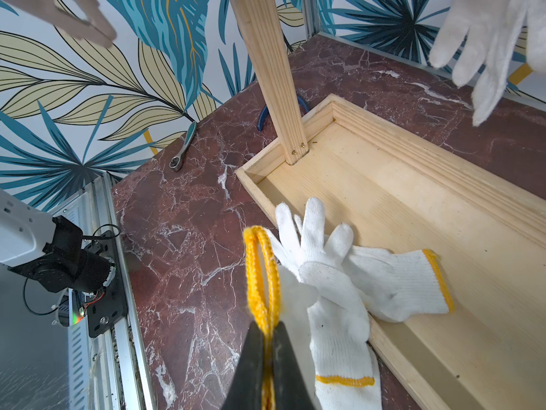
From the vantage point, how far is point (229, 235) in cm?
41.9

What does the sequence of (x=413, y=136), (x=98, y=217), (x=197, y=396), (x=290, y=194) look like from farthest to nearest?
(x=98, y=217) > (x=290, y=194) > (x=413, y=136) > (x=197, y=396)

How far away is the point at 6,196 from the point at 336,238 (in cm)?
43.8

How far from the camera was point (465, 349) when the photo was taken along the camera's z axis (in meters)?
0.258

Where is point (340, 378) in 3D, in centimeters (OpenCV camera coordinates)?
(7.3, 17.7, 25.8)

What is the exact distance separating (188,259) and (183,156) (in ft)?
0.851

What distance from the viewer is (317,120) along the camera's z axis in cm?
44.7

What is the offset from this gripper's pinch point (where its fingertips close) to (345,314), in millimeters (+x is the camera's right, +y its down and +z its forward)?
(79, 59, 154)

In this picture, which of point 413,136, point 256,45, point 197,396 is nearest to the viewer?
point 256,45

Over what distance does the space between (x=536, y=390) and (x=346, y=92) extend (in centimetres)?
49.7

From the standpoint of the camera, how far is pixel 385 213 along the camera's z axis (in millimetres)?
354

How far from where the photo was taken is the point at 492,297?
0.273m

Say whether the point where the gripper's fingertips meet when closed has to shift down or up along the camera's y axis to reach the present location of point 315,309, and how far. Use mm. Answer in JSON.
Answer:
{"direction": "down", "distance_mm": 66}

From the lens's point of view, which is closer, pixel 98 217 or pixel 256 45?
pixel 256 45

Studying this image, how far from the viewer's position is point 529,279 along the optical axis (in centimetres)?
27.1

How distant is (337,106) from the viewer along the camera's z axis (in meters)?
0.434

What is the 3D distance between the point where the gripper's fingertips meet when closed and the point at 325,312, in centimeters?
19.1

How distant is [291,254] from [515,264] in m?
0.262

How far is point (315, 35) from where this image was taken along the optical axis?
67.5 cm

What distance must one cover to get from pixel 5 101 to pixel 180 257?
0.466 m

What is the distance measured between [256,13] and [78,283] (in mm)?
470

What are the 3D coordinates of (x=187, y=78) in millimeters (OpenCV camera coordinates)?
(-232, -316, 608)

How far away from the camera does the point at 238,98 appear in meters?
0.626

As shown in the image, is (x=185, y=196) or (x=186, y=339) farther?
(x=185, y=196)

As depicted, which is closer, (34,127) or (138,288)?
(138,288)

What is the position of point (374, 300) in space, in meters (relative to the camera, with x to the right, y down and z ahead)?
(0.122, 0.107, 0.285)

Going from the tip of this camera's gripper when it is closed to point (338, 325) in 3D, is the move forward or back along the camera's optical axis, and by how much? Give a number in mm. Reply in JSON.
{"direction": "forward", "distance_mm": 162}
